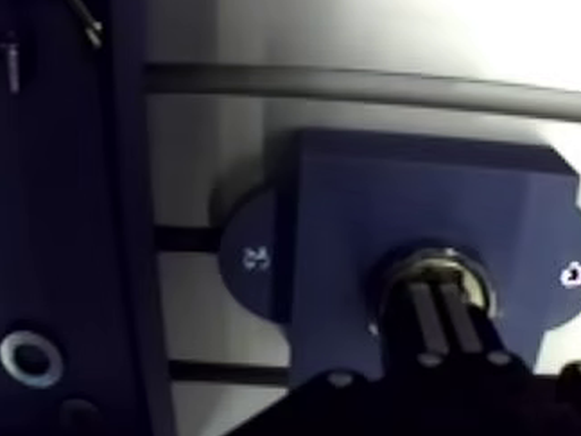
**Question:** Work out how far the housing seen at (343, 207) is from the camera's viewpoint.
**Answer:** approx. 6.9 inches

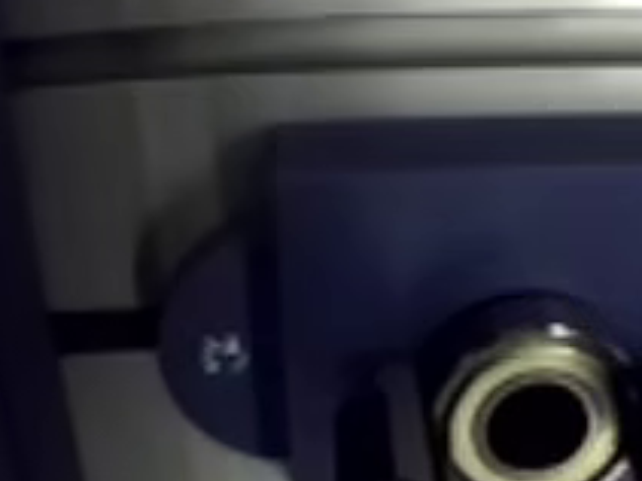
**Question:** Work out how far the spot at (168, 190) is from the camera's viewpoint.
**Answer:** approx. 7.7 inches

